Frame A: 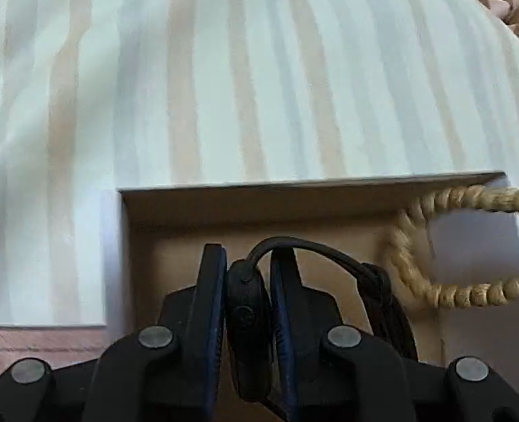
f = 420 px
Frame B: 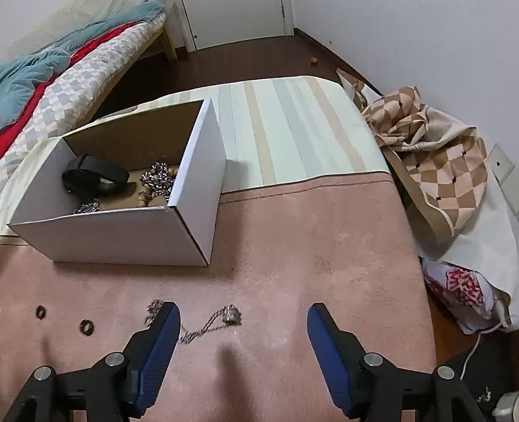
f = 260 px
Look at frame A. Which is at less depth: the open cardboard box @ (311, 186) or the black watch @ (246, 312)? black watch
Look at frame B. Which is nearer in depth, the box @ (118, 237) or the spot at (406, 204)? box @ (118, 237)
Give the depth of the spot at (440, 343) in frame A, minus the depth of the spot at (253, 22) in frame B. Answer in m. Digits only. -1.577
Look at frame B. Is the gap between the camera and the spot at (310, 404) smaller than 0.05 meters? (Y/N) N
